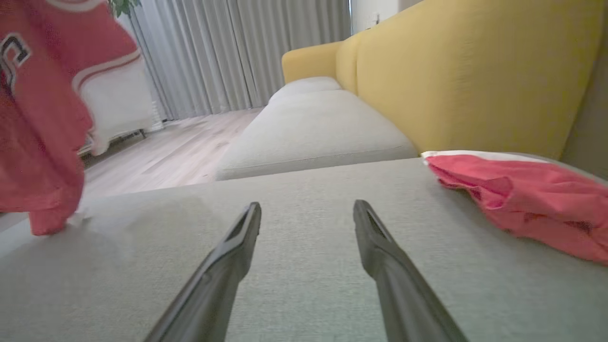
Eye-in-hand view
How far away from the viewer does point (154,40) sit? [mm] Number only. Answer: 3217
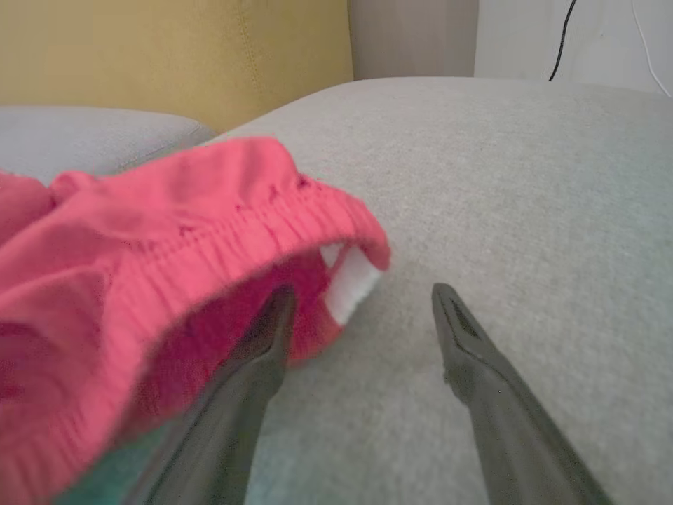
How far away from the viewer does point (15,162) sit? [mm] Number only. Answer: 425
